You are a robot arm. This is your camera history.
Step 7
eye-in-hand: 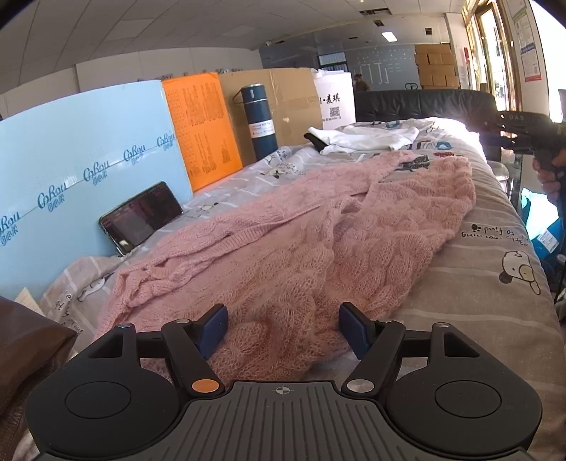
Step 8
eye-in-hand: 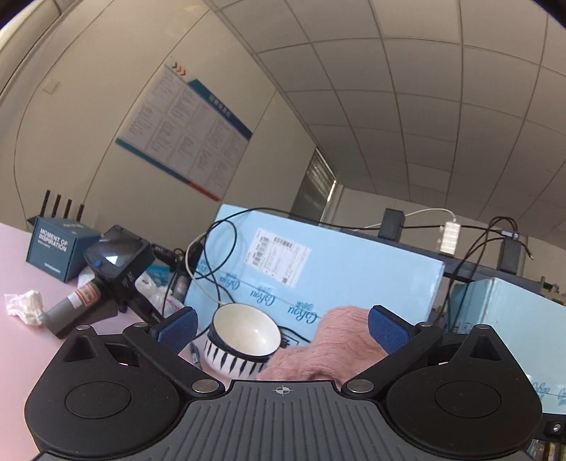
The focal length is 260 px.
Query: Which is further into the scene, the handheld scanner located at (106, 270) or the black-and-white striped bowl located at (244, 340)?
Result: the black-and-white striped bowl
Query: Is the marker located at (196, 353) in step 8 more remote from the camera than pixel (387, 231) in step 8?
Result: no
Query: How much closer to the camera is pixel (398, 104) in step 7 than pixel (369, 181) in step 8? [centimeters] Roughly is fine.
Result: 232 cm
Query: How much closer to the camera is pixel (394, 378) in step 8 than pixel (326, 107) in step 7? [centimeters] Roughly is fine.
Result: 92 cm
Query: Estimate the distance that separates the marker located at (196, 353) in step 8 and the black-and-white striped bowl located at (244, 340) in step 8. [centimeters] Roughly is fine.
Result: around 8 cm
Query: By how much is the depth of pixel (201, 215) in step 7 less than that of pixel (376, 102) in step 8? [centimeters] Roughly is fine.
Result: 179 cm
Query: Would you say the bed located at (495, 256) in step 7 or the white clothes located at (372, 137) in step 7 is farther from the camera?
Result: the white clothes
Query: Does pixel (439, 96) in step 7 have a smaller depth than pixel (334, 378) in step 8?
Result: no
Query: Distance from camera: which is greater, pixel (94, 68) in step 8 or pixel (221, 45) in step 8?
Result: pixel (221, 45) in step 8
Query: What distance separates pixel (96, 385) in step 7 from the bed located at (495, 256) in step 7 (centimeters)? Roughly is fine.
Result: around 27 cm
